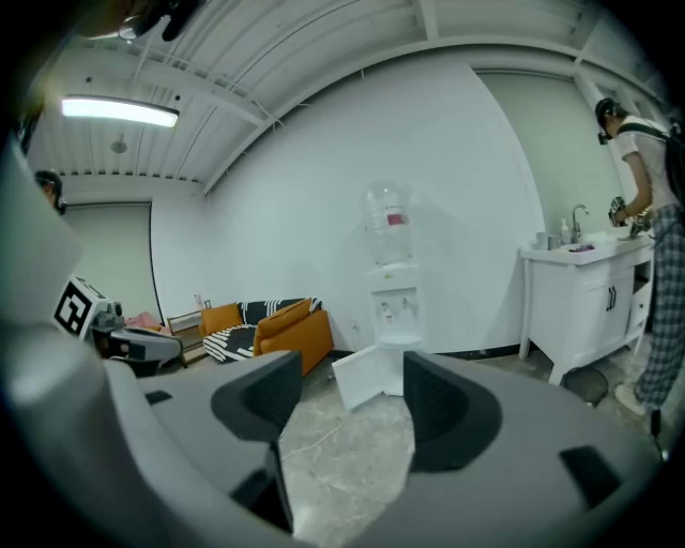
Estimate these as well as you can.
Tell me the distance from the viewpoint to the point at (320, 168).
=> 1.3 m
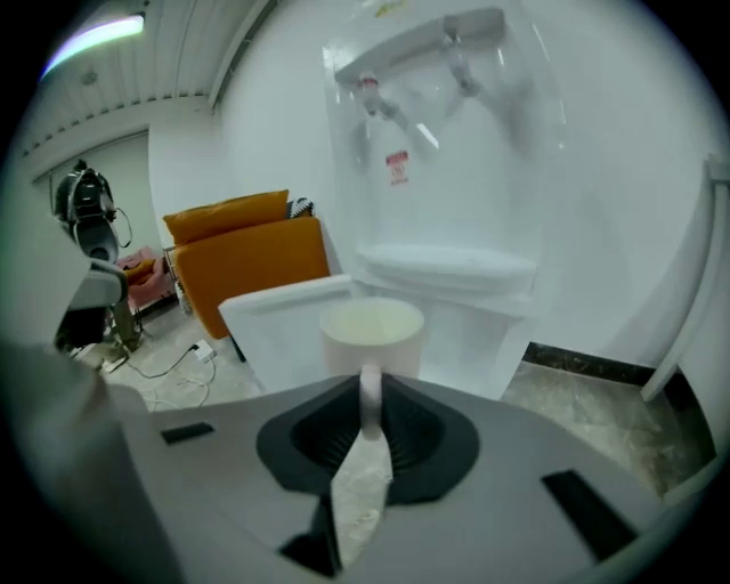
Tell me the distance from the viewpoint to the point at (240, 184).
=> 1.5 m
